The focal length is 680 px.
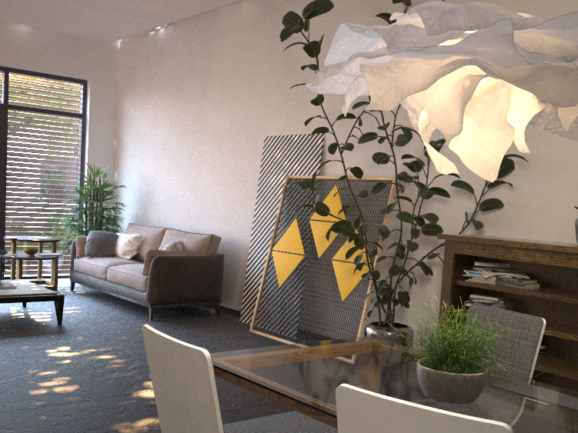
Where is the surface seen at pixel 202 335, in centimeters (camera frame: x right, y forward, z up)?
(-83, 649, -115)

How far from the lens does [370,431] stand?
157 centimetres

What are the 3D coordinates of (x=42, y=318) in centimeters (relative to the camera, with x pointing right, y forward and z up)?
(-250, 684, -104)

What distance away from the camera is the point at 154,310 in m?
7.14

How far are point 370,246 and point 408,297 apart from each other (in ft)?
2.89

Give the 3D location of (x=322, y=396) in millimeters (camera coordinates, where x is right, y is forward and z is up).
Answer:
(111, 2201, -590)

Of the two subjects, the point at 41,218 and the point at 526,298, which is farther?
the point at 41,218

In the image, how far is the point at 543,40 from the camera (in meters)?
1.97

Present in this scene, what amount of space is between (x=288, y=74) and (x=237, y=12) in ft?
4.20

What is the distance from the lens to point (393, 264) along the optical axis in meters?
5.46

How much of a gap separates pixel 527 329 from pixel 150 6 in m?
6.25

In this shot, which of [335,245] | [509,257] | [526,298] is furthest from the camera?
[335,245]

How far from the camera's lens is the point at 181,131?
29.0ft

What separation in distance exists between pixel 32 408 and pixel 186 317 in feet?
11.2

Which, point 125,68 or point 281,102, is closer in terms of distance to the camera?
point 281,102

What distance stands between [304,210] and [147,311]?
7.55ft

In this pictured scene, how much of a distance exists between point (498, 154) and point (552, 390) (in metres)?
0.96

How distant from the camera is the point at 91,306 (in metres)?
7.73

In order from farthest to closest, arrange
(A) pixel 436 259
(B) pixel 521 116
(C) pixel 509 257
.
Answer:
(A) pixel 436 259
(C) pixel 509 257
(B) pixel 521 116

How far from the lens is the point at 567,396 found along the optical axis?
2.39 m

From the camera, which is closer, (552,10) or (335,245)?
(552,10)

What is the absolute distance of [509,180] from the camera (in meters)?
5.09

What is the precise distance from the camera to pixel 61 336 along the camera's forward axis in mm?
6077
